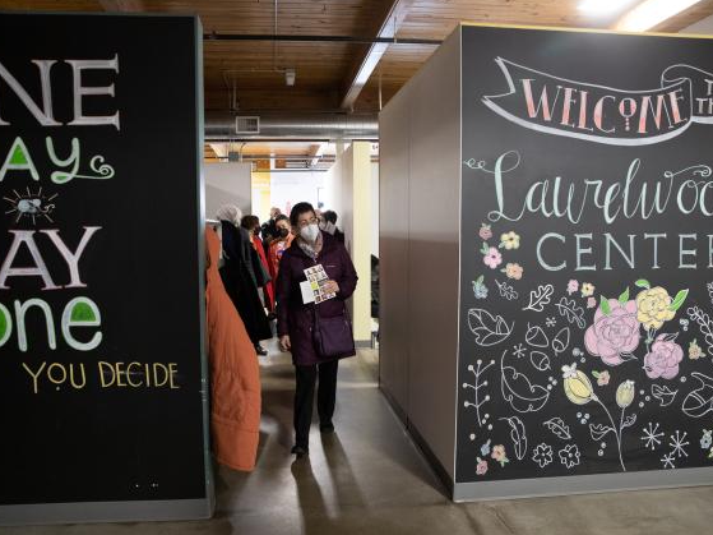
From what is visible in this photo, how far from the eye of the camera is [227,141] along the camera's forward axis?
8191mm

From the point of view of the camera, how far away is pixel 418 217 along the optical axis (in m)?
3.49

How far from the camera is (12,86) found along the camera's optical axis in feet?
8.04

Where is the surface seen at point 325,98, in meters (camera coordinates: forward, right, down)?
(8.50, -0.46, -2.54)

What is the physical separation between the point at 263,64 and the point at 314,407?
4.59 meters

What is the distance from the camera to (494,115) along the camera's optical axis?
9.00ft

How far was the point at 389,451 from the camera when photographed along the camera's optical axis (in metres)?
3.53

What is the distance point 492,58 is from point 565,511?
2.23m

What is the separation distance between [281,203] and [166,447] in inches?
492

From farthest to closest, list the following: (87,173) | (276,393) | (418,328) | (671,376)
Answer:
(276,393) > (418,328) > (671,376) > (87,173)

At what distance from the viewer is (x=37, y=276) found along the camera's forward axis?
253cm

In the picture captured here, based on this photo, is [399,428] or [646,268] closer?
[646,268]

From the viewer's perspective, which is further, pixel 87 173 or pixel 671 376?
pixel 671 376

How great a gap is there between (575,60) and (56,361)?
2.87 m

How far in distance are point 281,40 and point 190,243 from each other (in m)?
3.79

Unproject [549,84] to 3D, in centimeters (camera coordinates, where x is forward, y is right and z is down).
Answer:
(278, 94, -89)

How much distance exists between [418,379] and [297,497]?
105 cm

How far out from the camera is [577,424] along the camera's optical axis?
2.94 m

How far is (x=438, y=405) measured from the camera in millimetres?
3148

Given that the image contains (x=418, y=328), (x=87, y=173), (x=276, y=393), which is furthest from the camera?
(x=276, y=393)

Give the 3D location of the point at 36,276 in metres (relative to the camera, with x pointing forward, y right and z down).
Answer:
(2.53, -1.46, 0.04)

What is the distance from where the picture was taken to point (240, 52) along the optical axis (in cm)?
649

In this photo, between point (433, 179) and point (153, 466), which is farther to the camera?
point (433, 179)
